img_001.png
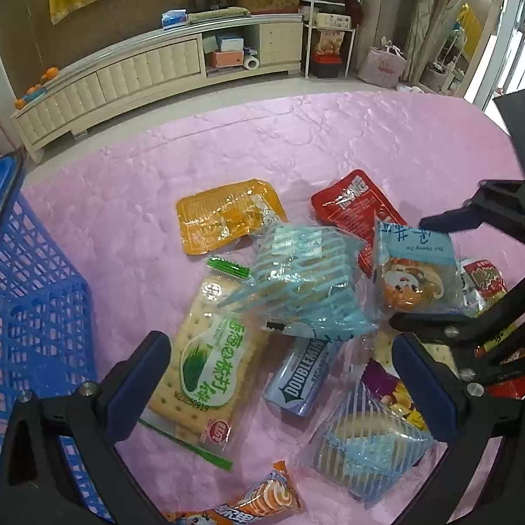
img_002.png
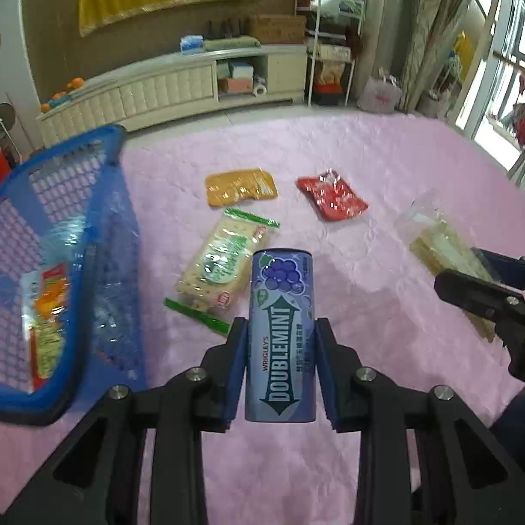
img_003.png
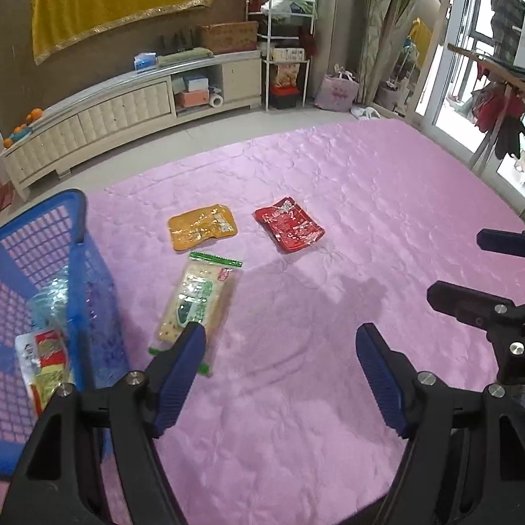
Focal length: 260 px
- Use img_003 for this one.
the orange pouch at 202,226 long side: 8.9cm
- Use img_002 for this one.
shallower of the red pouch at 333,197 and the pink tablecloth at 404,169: The red pouch
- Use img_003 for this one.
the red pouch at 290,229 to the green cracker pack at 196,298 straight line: 14.5cm
